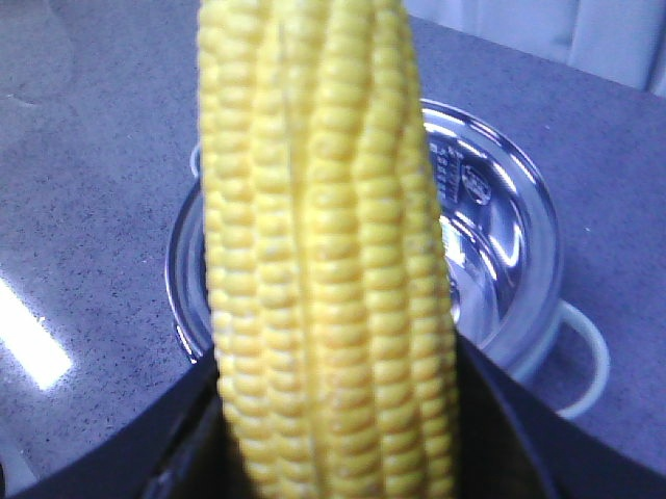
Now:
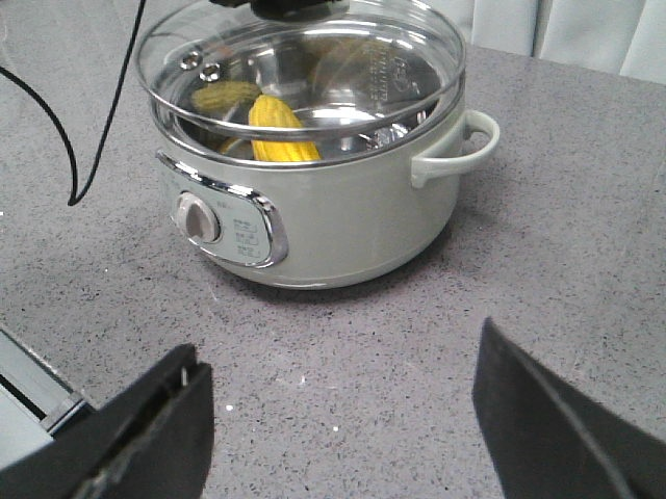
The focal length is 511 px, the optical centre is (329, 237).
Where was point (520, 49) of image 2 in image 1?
[632, 81]
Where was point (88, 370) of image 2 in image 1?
out of view
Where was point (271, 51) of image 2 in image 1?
hidden
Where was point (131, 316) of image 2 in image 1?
hidden
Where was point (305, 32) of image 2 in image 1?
hidden
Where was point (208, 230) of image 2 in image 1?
hidden
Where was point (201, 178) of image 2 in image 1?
hidden
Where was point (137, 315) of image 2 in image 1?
hidden
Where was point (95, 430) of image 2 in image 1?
on the gripper
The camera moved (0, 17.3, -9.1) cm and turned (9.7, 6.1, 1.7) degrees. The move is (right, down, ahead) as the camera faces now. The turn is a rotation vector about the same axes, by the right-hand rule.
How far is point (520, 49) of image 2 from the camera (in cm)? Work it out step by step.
Match in image 1: (632, 81)
Lens distortion: small
With the camera's turn undone = (632, 81) rotated by (-9.7, -6.1, -1.7) degrees = (550, 170)
Shift in y = 170 - 49 = 121 px
Pixels from centre = 170 - 237 = -67 px
Depth = (focal length × move down - pixels from centre × move ahead) / shift = (511 × 17.3 - (-67) × (-9.1)) / 121 = (8840.3 - 609.7) / 121 = 8230.6 / 121 = 68.0 cm
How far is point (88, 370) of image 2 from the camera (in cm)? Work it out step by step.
Match in image 1: out of view, so can't triangulate
Estimated depth ≈ 37.6 cm
